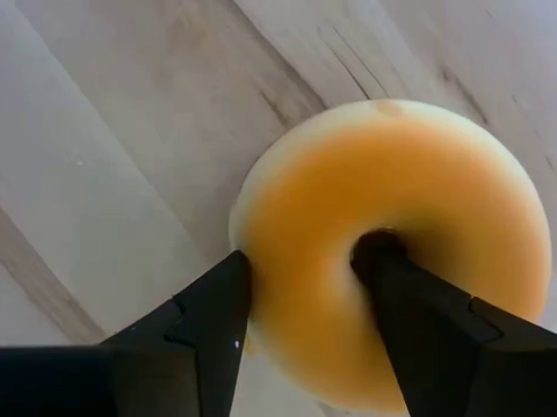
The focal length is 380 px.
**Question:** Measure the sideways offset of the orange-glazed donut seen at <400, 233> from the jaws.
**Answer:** I'd say 1.9 centimetres right.

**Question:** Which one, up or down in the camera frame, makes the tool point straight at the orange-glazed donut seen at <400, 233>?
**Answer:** Up, in the image.

